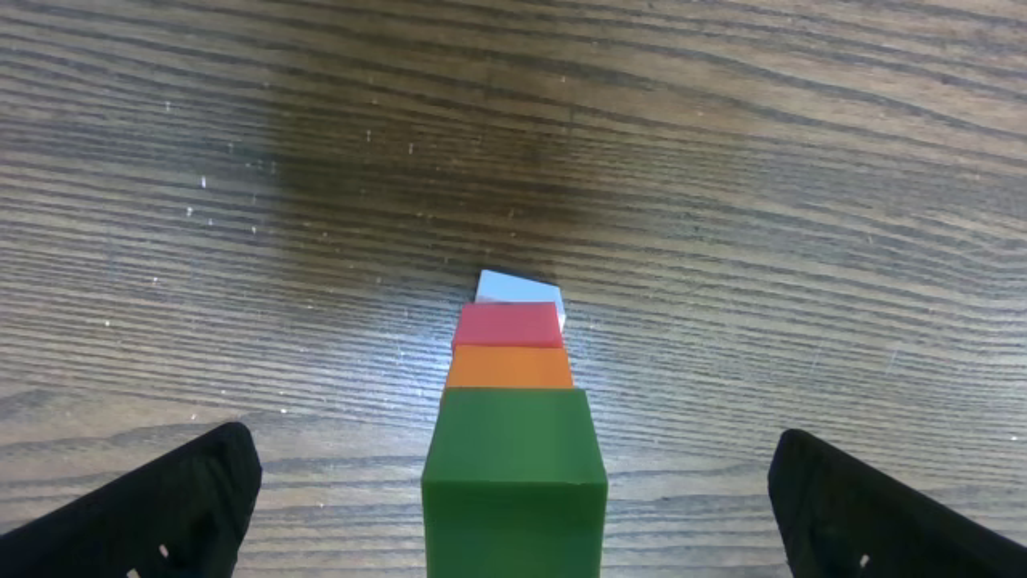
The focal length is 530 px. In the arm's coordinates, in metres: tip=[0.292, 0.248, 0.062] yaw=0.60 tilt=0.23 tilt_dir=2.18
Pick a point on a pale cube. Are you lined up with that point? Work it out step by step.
Pale cube: pixel (520, 289)
Going straight down, the gripper lands at: (512, 455)
Offset right in the picture: about 0.001 m
Offset up in the picture: about 0.012 m
Picture right, in the arm's axes = (cos(yaw), sin(yaw)) = (cos(0.60), sin(0.60)) = (0.825, 0.565)
Picture up, in the arm's axes = (-sin(yaw), cos(yaw)) = (-0.565, 0.825)
Move = offset right * picture right + offset up * picture up = 0.001 * (0.825, 0.565) + 0.012 * (-0.565, 0.825) = (-0.006, 0.010) m
New position = tip + move = (0.292, 0.248) + (-0.006, 0.010) = (0.286, 0.258) m
Length of the move = sqrt((-0.006)^2 + 0.010^2) = 0.012 m
Lined up (within 0.02 m)? 0.012 < 0.02, so yes
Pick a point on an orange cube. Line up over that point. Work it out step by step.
Orange cube: pixel (507, 368)
Going straight down, the gripper lands at: (512, 455)
Offset right in the picture: about -0.002 m
Offset up in the picture: about 0.012 m
Picture right, in the arm's axes = (cos(yaw), sin(yaw)) = (cos(0.60), sin(0.60)) = (0.825, 0.565)
Picture up, in the arm's axes = (-sin(yaw), cos(yaw)) = (-0.565, 0.825)
Move = offset right * picture right + offset up * picture up = -0.002 * (0.825, 0.565) + 0.012 * (-0.565, 0.825) = (-0.008, 0.009) m
New position = tip + move = (0.292, 0.248) + (-0.008, 0.009) = (0.284, 0.257) m
Length of the move = sqrt((-0.008)^2 + 0.009^2) = 0.012 m
Lined up before the move (within 0.02 m)? 0.012 < 0.02, so yes
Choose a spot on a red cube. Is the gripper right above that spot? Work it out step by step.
Red cube: pixel (511, 325)
Going straight down, the gripper lands at: (512, 455)
Offset right in the picture: about -0.001 m
Offset up in the picture: about 0.014 m
Picture right, in the arm's axes = (cos(yaw), sin(yaw)) = (cos(0.60), sin(0.60)) = (0.825, 0.565)
Picture up, in the arm's axes = (-sin(yaw), cos(yaw)) = (-0.565, 0.825)
Move = offset right * picture right + offset up * picture up = -0.001 * (0.825, 0.565) + 0.014 * (-0.565, 0.825) = (-0.009, 0.011) m
New position = tip + move = (0.292, 0.248) + (-0.009, 0.011) = (0.283, 0.259) m
Length of the move = sqrt((-0.009)^2 + 0.011^2) = 0.014 m
Lined up (within 0.02 m)? 0.014 < 0.02, so yes
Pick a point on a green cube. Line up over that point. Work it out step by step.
Green cube: pixel (514, 466)
Going straight down, the gripper lands at: (512, 455)
Offset right in the picture: about 0.000 m
Offset up in the picture: about 0.011 m (measured in the arm's xy plane; from this camera angle, the point appears below the landing spot)
Picture right, in the arm's axes = (cos(yaw), sin(yaw)) = (cos(0.60), sin(0.60)) = (0.825, 0.565)
Picture up, in the arm's axes = (-sin(yaw), cos(yaw)) = (-0.565, 0.825)
Move = offset right * picture right + offset up * picture up = 0.000 * (0.825, 0.565) + 0.011 * (-0.565, 0.825) = (-0.006, 0.009) m
New position = tip + move = (0.292, 0.248) + (-0.006, 0.009) = (0.286, 0.257) m
Length of the move = sqrt((-0.006)^2 + 0.009^2) = 0.011 m
Lined up before the move (within 0.02 m)? 0.011 < 0.02, so yes
